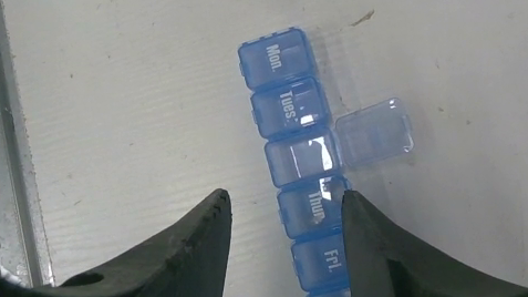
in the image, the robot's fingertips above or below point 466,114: below
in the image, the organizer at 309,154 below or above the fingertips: above
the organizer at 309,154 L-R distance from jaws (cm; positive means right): +1
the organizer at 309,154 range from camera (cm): 24
